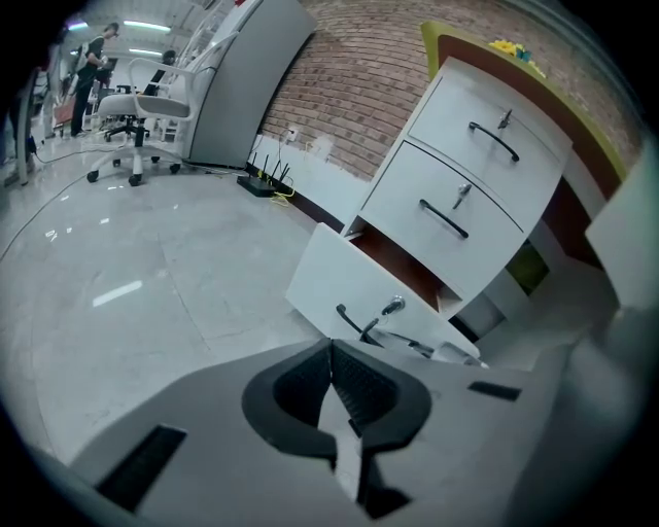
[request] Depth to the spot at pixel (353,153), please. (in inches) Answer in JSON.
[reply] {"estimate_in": 30.7}
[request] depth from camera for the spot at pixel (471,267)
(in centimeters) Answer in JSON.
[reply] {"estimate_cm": 24.4}
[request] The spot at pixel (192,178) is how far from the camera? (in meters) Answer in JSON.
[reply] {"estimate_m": 0.660}
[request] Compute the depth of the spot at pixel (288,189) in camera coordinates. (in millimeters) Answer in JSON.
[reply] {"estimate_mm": 990}
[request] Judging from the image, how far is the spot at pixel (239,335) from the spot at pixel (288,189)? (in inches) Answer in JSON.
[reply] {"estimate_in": 38.2}
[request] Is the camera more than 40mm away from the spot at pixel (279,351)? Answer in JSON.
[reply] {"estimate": true}
